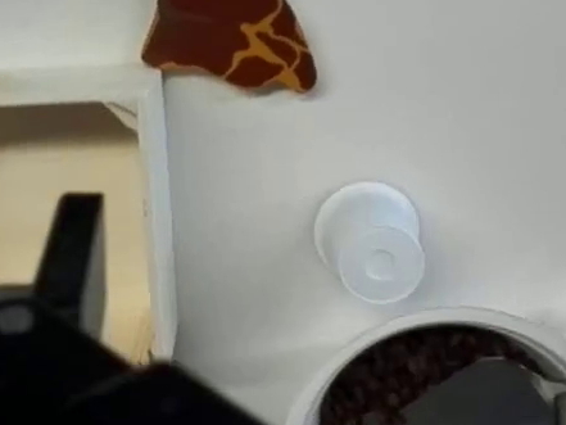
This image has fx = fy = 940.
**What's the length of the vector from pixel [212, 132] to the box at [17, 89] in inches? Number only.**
3.9

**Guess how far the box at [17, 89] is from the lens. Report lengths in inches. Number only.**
15.4

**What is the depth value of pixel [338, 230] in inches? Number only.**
17.1

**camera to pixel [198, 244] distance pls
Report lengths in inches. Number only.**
18.3

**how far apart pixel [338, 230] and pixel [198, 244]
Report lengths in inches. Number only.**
2.9

